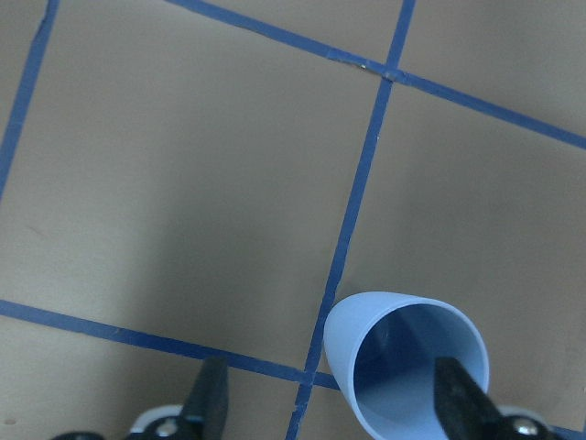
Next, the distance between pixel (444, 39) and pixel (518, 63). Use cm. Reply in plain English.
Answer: The distance from pixel (444, 39) to pixel (518, 63) is 6.6 cm.
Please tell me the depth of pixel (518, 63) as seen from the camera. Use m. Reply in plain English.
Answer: The camera is separated from pixel (518, 63) by 0.343 m.
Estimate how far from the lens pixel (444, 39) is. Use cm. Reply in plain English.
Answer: In this image, the depth of pixel (444, 39) is roughly 33.4 cm.
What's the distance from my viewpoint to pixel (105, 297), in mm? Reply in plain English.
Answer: Looking through the camera, pixel (105, 297) is about 291 mm away.
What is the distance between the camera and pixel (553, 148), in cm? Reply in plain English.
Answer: Seen from the camera, pixel (553, 148) lies at a depth of 34.7 cm.
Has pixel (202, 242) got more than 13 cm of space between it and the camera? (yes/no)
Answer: yes
